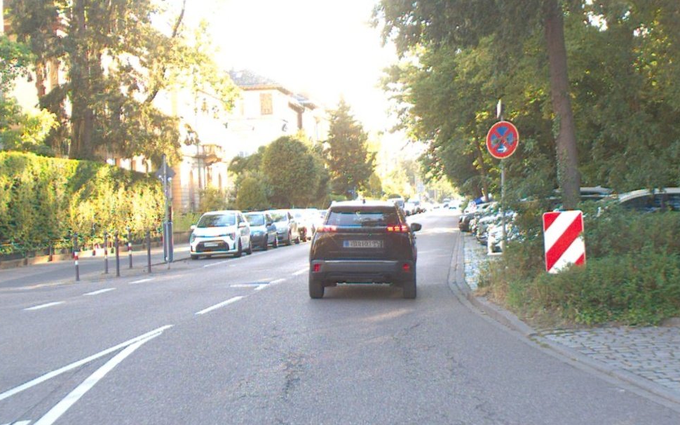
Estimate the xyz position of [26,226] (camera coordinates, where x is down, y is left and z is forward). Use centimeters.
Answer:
(42, 958, 3525)

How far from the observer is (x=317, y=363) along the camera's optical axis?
11167 mm

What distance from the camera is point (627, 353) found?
11681mm

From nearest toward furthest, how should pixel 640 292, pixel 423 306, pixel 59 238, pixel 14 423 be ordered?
pixel 14 423, pixel 640 292, pixel 423 306, pixel 59 238

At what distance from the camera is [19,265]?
34.4 meters

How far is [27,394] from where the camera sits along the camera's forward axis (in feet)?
31.2

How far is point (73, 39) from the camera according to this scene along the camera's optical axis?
45.7 metres

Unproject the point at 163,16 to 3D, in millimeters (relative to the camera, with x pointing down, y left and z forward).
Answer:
(-8538, 8030, 52262)

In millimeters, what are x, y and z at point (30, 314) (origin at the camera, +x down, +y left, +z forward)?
(1548, 4922, 18392)

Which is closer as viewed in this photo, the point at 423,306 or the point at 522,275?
the point at 522,275

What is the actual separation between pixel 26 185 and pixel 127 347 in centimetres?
2410

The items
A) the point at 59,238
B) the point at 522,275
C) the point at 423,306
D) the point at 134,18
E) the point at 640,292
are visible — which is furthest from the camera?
the point at 134,18

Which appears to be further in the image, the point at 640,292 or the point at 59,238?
the point at 59,238

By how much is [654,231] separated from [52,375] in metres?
7.91

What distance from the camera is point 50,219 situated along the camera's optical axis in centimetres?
3724

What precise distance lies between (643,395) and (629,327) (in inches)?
166

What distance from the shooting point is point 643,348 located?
11.7 metres

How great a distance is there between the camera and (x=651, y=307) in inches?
534

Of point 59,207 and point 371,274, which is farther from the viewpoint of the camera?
point 59,207

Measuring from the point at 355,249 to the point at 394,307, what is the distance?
1.14 m

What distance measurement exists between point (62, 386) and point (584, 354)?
5.22 metres

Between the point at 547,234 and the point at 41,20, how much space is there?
33.5 metres

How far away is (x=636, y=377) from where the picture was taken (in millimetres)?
9998
